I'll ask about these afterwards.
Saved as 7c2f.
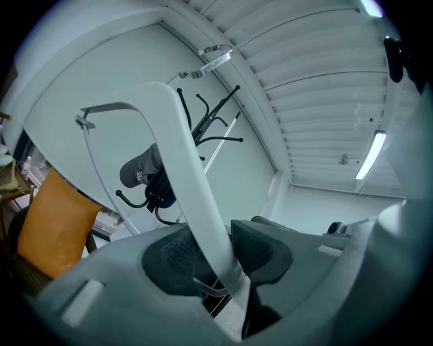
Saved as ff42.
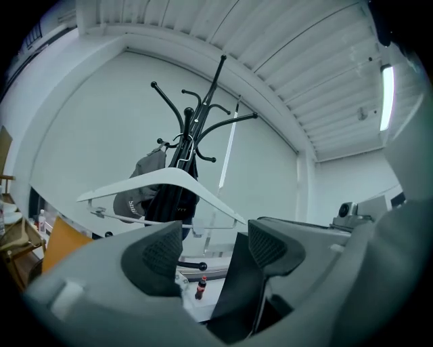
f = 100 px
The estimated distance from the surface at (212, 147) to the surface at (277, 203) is 1.2 m.
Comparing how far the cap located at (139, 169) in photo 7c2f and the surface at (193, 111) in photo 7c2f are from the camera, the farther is the surface at (193, 111) in photo 7c2f.
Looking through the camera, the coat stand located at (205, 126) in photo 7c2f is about 0.5 m away.
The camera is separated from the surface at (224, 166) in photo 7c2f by 1.2 m.
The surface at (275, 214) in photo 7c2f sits 2.1 m from the camera.
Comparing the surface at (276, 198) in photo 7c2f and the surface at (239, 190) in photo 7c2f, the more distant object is the surface at (276, 198) in photo 7c2f.
